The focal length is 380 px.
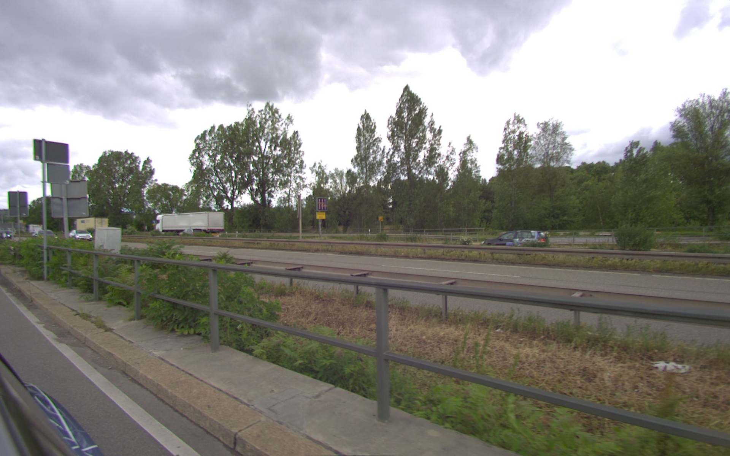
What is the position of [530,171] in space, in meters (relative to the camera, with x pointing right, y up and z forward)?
(19.50, 6.06, 43.25)

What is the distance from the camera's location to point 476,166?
50.1 m

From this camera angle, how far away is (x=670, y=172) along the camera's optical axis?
41.1 m

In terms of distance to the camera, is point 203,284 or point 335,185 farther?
point 335,185

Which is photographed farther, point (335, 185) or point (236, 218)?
point (236, 218)

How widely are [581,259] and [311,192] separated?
169 feet

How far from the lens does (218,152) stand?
214 feet

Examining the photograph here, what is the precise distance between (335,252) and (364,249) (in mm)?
2747

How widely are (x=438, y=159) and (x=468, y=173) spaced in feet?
13.7

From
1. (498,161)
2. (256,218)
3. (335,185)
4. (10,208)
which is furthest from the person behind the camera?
(256,218)

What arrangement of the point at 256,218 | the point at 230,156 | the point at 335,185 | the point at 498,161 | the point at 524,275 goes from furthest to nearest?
the point at 256,218
the point at 230,156
the point at 335,185
the point at 498,161
the point at 524,275

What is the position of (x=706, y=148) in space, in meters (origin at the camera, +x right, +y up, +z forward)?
(30.56, 6.75, 33.38)

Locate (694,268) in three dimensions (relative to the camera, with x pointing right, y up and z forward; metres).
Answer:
(11.65, -1.41, 13.18)

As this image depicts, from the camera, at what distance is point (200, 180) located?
75.0m

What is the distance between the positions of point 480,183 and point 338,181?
22.7 m

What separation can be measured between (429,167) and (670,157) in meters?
24.9

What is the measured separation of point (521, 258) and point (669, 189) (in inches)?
1431

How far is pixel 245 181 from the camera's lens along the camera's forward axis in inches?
2552

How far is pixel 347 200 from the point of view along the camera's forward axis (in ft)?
194

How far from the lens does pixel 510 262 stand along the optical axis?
672 inches

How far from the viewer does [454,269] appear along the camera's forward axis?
15.4 metres

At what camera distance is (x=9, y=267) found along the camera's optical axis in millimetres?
16141
